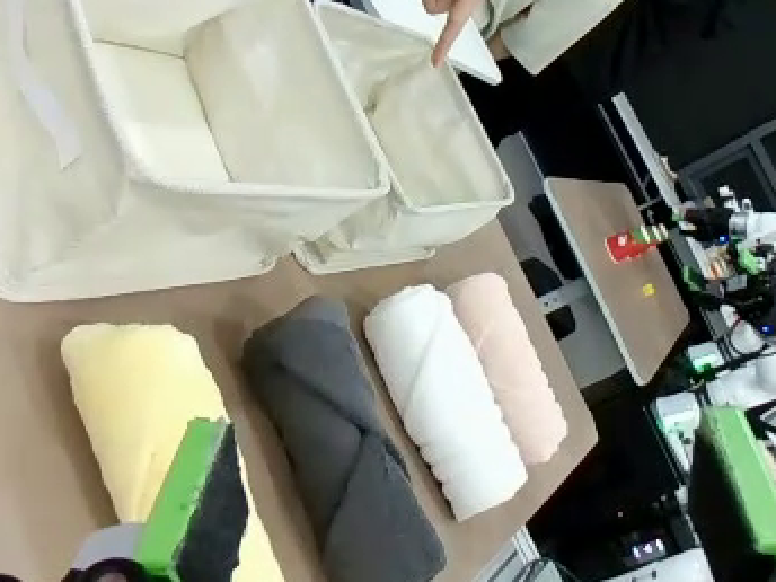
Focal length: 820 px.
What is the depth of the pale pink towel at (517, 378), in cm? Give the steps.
Actual size ~ 21.9 cm
Edge pixels: (472, 279), (551, 453)
Size in pixels = sqrt((551 - 472)**2 + (453 - 279)**2) = 191 px
Depth = focal length * actual size / size in pixels = 820 * 21.9 / 191 = 94.0 cm
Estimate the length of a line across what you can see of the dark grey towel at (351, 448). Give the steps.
Actual size ~ 6.8 cm
Edge pixels: (295, 471), (387, 434)
Size in pixels = sqrt((387 - 295)**2 + (471 - 434)**2) = 99 px
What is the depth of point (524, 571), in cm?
104.2
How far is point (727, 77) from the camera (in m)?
4.333
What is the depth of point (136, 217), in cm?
40.4
